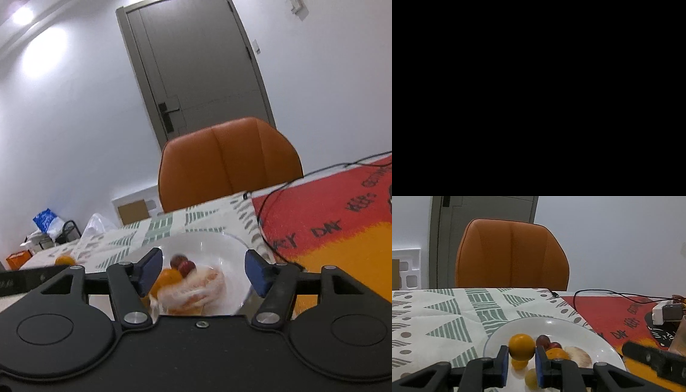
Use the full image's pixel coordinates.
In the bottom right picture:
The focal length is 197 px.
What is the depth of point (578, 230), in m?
1.119
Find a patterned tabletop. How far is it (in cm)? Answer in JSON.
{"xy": [392, 328], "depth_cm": 27.9}
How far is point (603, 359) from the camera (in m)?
0.278
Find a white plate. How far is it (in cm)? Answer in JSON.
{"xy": [600, 342], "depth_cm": 30.0}
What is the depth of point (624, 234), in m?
0.813
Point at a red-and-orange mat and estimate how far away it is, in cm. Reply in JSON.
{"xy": [603, 312], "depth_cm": 49.4}
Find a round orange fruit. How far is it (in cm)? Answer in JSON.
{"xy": [522, 346], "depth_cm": 13.9}
